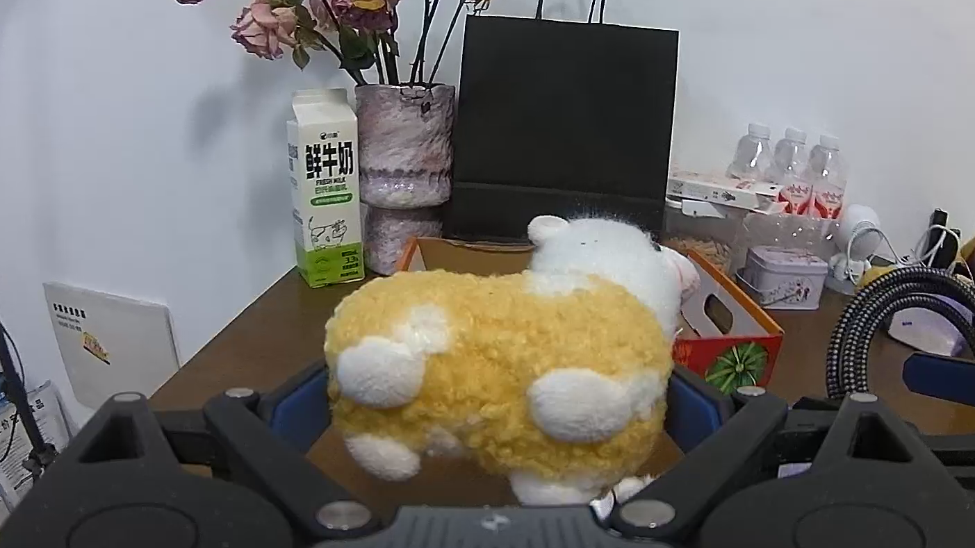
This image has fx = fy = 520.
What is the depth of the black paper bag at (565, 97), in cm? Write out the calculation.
Physical span ≈ 24.4 cm
Opposite edges: (460, 88), (673, 108)
Apparent span = √((673 - 460)² + (108 - 88)²) = 214 px
Depth = focal length · physical span / apparent span = 520 · 24.4 / 214 = 59.3 cm
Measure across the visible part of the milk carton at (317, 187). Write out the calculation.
Physical span ≈ 7.7 cm
Opposite edges: (292, 189), (358, 186)
Apparent span = √((358 - 292)² + (189 - 186)²) = 66 px
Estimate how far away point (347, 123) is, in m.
0.566
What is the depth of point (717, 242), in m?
0.613
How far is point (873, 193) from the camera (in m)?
0.665
